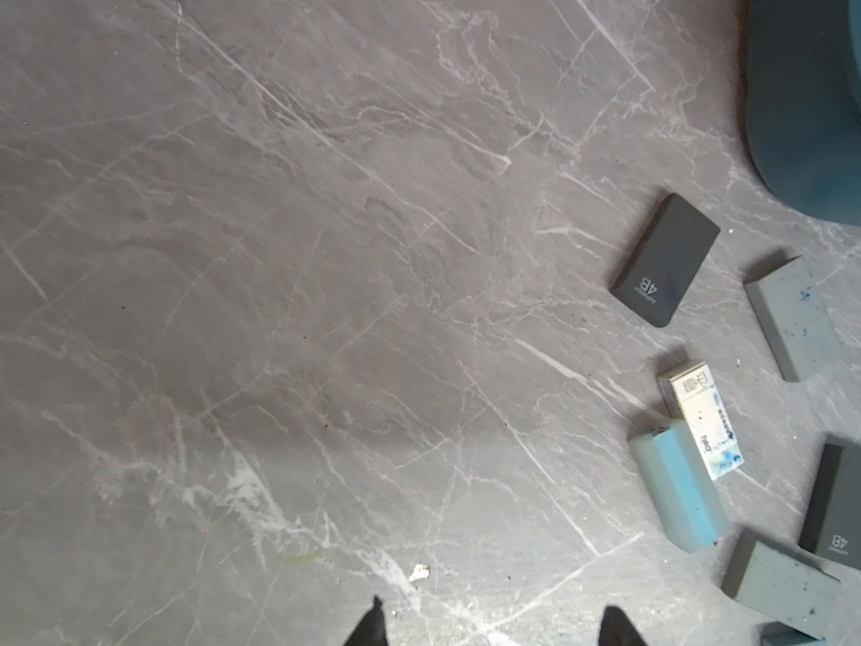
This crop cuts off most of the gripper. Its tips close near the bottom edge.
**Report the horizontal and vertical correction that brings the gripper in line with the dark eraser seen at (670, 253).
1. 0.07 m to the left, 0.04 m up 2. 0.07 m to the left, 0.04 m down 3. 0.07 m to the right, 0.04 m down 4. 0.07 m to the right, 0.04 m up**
4

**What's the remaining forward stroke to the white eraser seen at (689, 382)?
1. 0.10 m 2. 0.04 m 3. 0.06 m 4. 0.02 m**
1

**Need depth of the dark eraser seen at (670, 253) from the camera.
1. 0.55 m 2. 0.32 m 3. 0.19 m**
3

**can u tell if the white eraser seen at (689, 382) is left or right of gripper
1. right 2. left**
1

